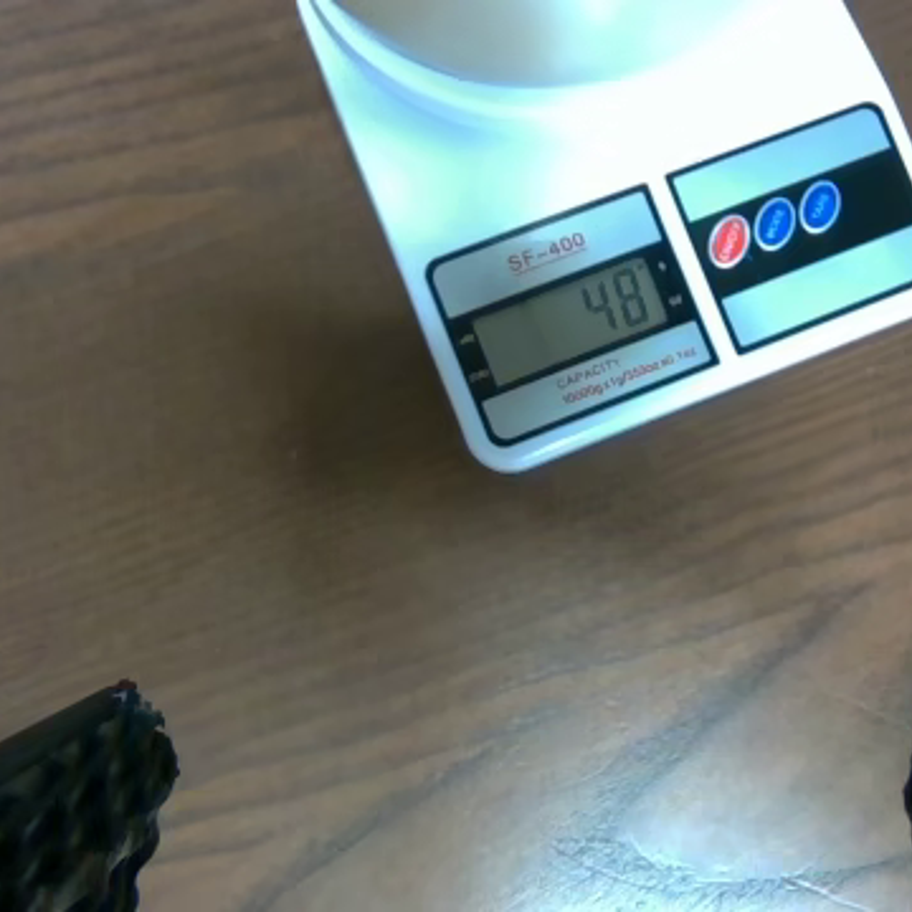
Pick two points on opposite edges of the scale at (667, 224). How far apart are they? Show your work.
True span ≈ 15.2 cm
Edge pixels: (391, 244), (870, 57)
Span in pixels = sqrt((870 - 391)^2 + (244 - 57)^2) = 514 px
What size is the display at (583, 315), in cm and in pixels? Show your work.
True span ≈ 5.1 cm
Edge pixels: (485, 352), (656, 288)
Span in pixels = sqrt((656 - 485)^2 + (352 - 288)^2) = 183 px
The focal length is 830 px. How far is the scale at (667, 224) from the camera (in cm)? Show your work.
Depth = focal length * true span / span in pixels = 830 * 15.2 / 514 = 24.5 cm
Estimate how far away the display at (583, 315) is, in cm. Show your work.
Depth = focal length * true span / span in pixels = 830 * 5.1 / 183 = 23.1 cm
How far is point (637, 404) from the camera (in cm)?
22.7
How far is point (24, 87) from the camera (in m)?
0.25
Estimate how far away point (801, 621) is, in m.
0.23
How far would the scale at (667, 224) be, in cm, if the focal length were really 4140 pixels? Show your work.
Depth = focal length * true span / span in pixels = 4140 * 15.2 / 514 = 122.4 cm
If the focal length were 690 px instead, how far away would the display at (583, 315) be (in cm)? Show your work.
Depth = focal length * true span / span in pixels = 690 * 5.1 / 183 = 19.2 cm
